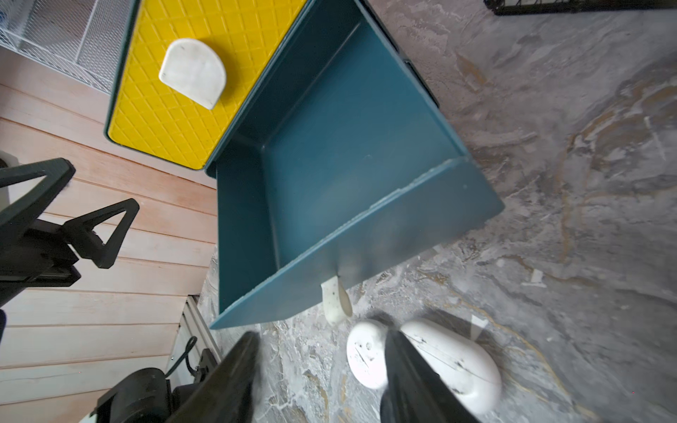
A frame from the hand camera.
| depth to the white tab handle located at <335, 300> (inches) | 5 |
| depth to the spot at pixel <264, 158> (inches) | 11 |
| depth to the spot at pixel <503, 160> (inches) | 7 |
| depth to the spot at pixel <313, 317> (inches) | 11 |
| depth to the spot at pixel <324, 294> (inches) | 5 |
| depth to the spot at pixel <550, 125> (inches) | 7 |
